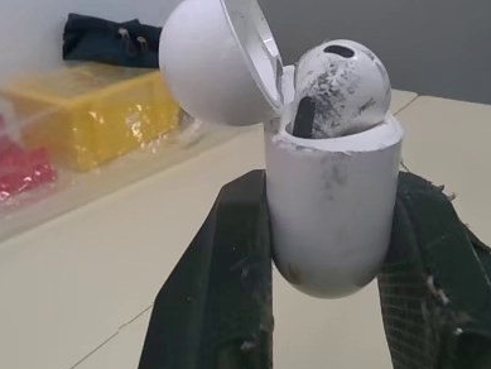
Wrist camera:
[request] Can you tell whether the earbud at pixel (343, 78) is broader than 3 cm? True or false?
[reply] false
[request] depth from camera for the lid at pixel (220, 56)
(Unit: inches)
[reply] 2.6
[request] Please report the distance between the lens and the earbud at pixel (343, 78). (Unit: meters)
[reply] 0.070
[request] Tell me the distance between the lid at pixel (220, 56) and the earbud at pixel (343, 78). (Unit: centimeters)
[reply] 1.7
